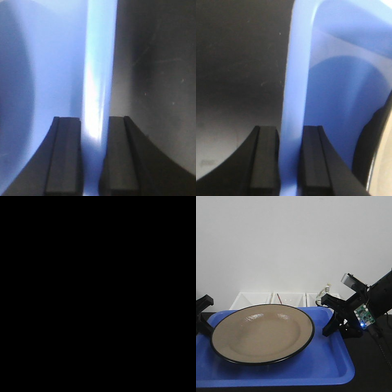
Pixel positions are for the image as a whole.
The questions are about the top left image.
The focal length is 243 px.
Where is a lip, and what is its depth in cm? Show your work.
Position in the image: (99, 33)
Edge pixels: (83, 77), (112, 78)
Apparent size = sqrt((112 - 83)^2 + (78 - 77)^2) = 29 px
True size ≈ 1.0 cm
Depth = focal length * true size / apparent size = 243 * 1.0 / 29 = 8.4 cm
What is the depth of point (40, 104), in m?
0.177
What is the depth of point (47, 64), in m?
0.173
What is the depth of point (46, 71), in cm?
17.4
